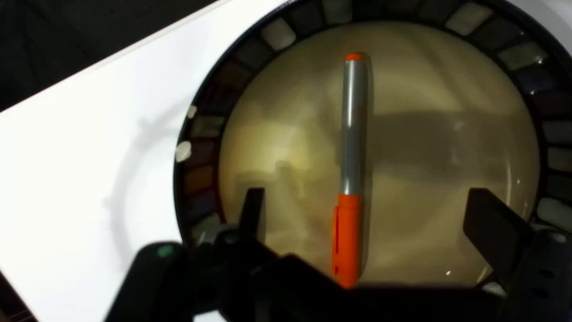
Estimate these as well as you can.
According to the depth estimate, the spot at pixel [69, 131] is 24.5 cm from the camera.
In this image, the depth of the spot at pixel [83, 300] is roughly 29.0 cm.
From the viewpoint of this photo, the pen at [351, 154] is 21.2 cm away.
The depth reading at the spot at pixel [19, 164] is 25.5 cm.
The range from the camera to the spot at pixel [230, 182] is 21.2 cm.
